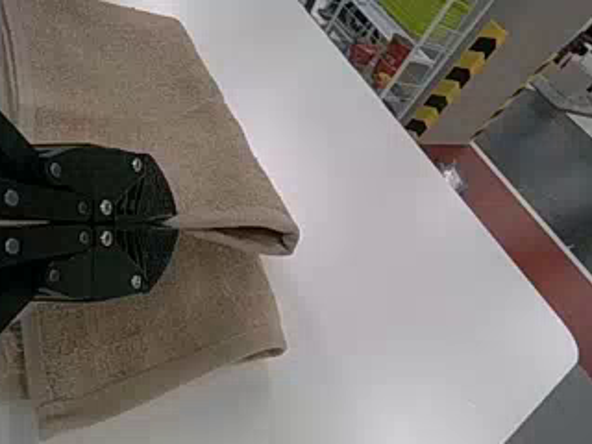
Q1. Using depth, how far is the surface at x=472, y=409 from the surface at x=533, y=60?
A) 272.0cm
B) 584.5cm
C) 58.9cm
D) 126.6cm
A1. A) 272.0cm

Q2. does the surface at x=494, y=152 exceed 600cm in distance from the camera
A) Yes
B) No
A2. B) No

Q3. Looking at this photo, is the surface at x=533, y=60 or the surface at x=221, y=43 farther from where the picture was taken?
A) the surface at x=533, y=60
B) the surface at x=221, y=43
A3. A) the surface at x=533, y=60

Q4. For the log: distance between the surface at x=494, y=152 and the surface at x=291, y=161?
A) 349.0cm
B) 204.2cm
A4. A) 349.0cm

